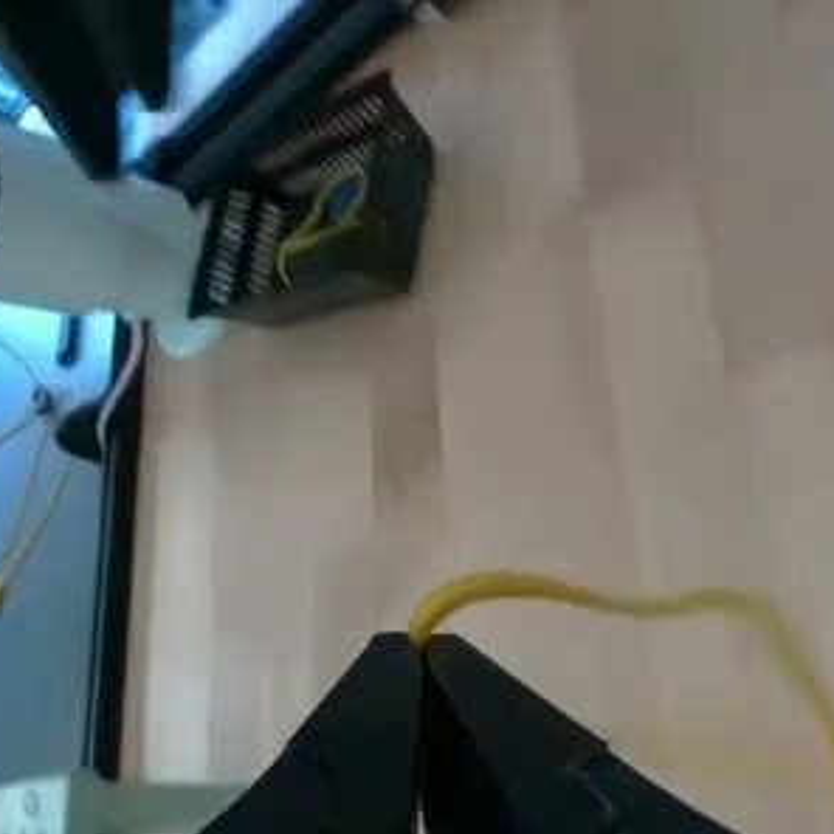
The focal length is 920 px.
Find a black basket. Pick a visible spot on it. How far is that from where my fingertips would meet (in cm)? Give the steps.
Where the fingertips would meet: at (411, 675), depth ≈ 11.0 cm
Black basket: at (364, 136), depth ≈ 50.6 cm
Forward = object depth - fingertip depth = 50.6 - 11.0 = 39.6 cm
Right of the fingertips ≈ 1.1 cm
Down from the fingertips ≈ -23.0 cm
Total distance = √(forward² + right² + down²) = √(39.6² + 1.1² + (-23.0)²) = 45.8 cm
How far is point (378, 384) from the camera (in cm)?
49.2
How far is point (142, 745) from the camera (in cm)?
58.2
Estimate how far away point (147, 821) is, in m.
0.349
